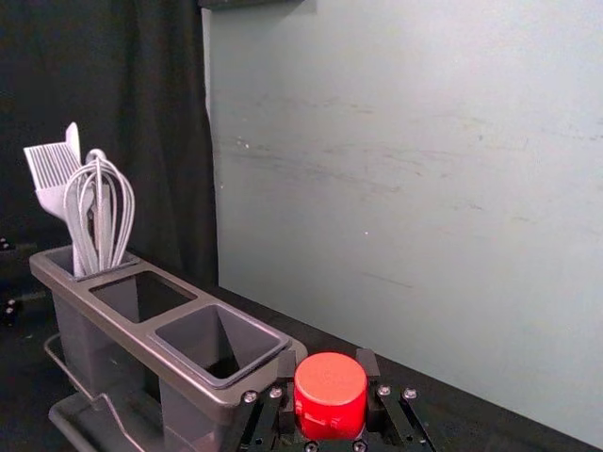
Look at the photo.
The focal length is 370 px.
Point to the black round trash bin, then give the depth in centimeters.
I'd need a view that shows the black round trash bin, and this one doesn't.
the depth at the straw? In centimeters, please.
I can't answer that: there isn't a straw in the photo.
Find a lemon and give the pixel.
This photo doesn't show any lemon.
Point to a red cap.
x=329, y=396
